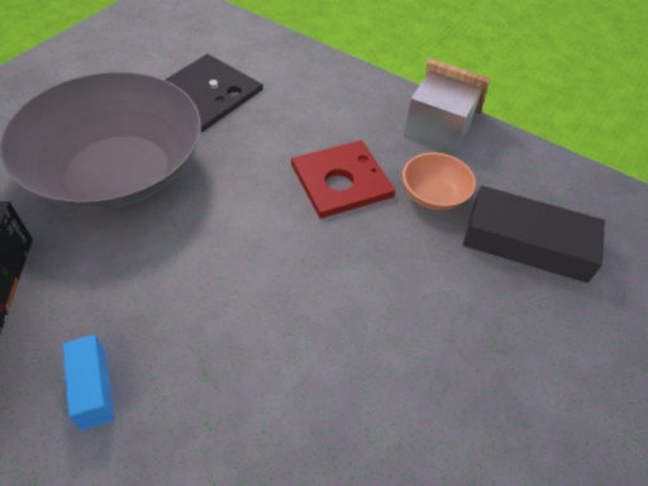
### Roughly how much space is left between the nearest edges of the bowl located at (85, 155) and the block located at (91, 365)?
13.2cm.

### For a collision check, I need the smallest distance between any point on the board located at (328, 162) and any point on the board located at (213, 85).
12.3cm.

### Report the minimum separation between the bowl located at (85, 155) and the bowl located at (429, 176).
23.2cm.

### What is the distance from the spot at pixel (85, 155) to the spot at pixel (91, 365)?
29.4cm.

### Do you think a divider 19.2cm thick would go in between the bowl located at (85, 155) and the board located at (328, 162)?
No.

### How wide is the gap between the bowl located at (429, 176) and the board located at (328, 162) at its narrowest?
1.1cm.

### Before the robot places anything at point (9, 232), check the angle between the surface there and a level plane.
90 degrees.

